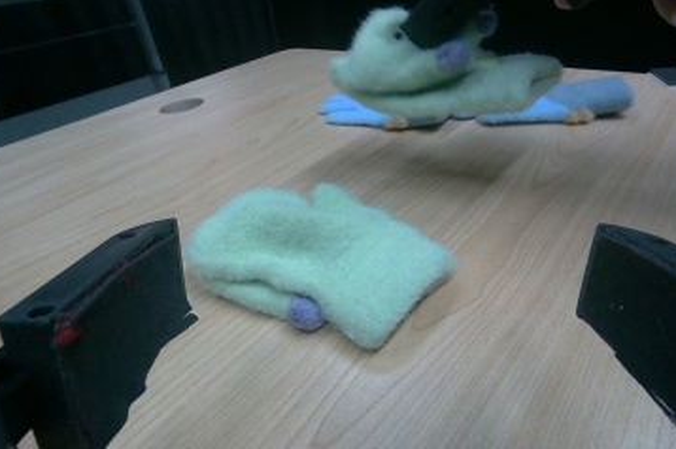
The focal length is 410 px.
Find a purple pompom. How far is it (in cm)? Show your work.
Pixel: (306, 317)
Endpoints: (291, 301), (317, 328)
Size in the image = √((317 − 291)² + (328 − 301)²) = 37 px
True size ≈ 1.5 cm
Distance from the camera = focal length × true size ÷ size in the image = 410 × 1.5 ÷ 37 = 16.6 cm
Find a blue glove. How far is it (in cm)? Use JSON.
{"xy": [344, 112], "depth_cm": 36.4}
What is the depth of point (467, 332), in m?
0.16
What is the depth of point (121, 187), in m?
0.30
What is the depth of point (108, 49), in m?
1.50
